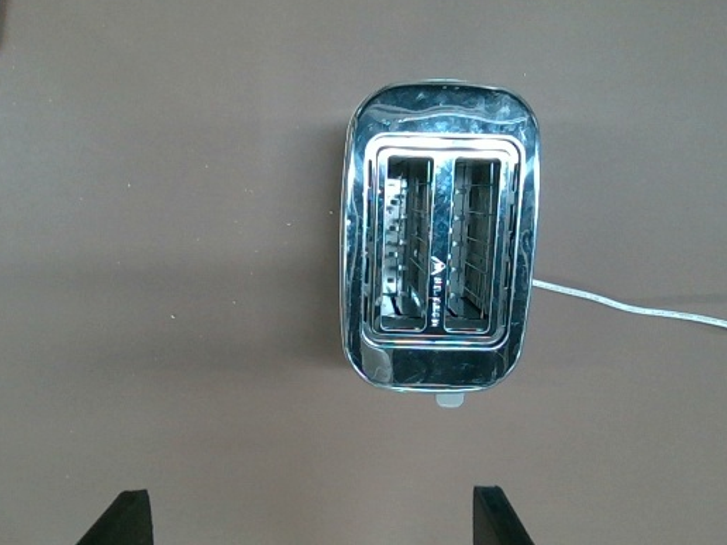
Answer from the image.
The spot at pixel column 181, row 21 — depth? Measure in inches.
22.8

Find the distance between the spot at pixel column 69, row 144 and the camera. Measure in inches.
23.4

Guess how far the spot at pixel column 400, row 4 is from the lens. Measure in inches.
22.8

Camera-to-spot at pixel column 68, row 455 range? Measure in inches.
25.5

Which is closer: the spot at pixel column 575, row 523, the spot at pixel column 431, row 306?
spot at pixel column 431, row 306

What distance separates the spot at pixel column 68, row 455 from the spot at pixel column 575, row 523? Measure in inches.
25.0

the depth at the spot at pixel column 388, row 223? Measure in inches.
20.9

